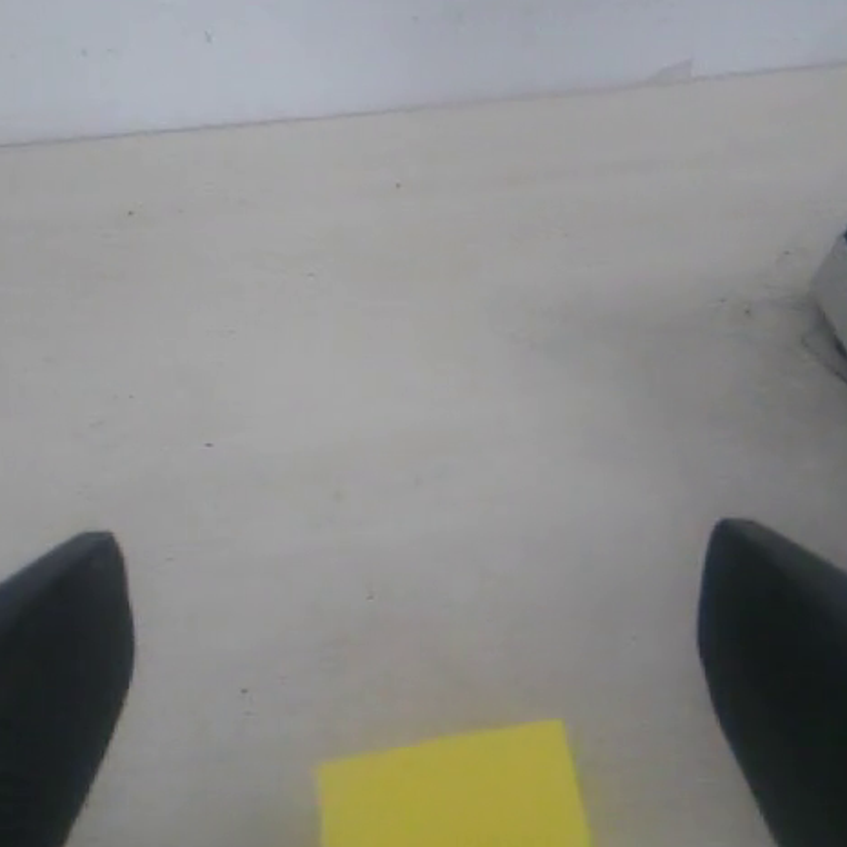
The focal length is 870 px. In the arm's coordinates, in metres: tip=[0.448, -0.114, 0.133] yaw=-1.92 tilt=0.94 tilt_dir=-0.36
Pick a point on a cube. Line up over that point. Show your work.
Cube: at (457, 802)
Spot straight below the gripper: (385, 751)
Gap right in the image ≈ 0.017 m
Gap up in the image ≈ -0.011 m
Image right, in the arm's axes = (cos(yaw), sin(yaw)) = (cos(-1.92), sin(-1.92)) = (-0.342, -0.940)
Image up, in the arm's axes = (-sin(yaw), cos(yaw)) = (0.940, -0.342)
Move = gap right × image right + gap up × image up = 0.017 × (-0.342, -0.940) + (-0.011) × (0.940, -0.342) = (-0.016, -0.012) m
New position = tip + move = (0.448, -0.114) + (-0.016, -0.012) = (0.432, -0.126) m
Length of the move = √((-0.016)² + (-0.012)²) = 0.02000 m
Lined up before moving (within 0.02 m)? 0.02000 ≥ 0.02, so no
